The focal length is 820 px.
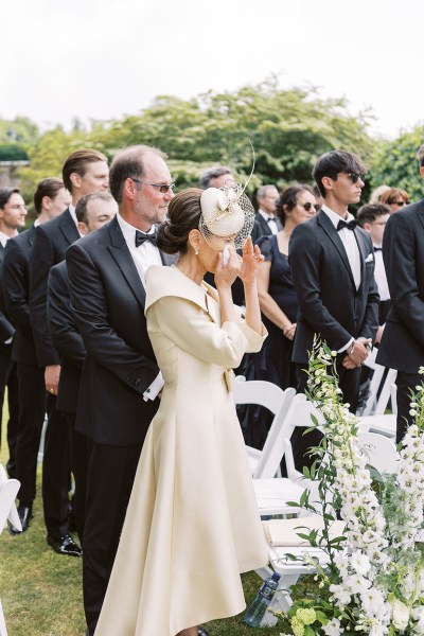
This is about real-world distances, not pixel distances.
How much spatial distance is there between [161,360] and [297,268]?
2317mm

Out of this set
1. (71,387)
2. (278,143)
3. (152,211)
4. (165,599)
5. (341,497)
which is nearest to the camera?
(341,497)

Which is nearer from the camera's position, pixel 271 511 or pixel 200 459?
pixel 200 459

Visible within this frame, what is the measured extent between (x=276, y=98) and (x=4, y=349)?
40.3 feet

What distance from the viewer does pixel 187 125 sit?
17.8m

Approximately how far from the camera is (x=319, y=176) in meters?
5.38

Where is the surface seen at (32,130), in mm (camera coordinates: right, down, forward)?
(-13823, -14394, 63000)

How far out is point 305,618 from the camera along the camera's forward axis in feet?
8.60

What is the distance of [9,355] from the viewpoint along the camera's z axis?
21.4 ft

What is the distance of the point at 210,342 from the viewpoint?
308 cm

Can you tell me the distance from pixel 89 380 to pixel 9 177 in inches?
839

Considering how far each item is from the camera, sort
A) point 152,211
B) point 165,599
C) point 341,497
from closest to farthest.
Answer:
point 341,497 → point 165,599 → point 152,211

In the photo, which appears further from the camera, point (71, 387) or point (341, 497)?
point (71, 387)

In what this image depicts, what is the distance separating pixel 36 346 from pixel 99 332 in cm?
171

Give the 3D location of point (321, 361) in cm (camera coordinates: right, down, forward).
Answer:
(36, 14, 267)

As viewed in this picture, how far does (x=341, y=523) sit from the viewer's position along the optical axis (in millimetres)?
3619

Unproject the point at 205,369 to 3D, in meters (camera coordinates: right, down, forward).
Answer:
(-0.03, 0.20, 3.24)

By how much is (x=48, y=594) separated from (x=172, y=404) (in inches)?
76.2

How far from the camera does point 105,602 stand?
3.30 m

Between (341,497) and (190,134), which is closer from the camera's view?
(341,497)

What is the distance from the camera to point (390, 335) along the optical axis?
4.86 m

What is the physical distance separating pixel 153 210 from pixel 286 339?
3.15 metres

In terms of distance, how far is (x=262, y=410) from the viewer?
6.54 metres
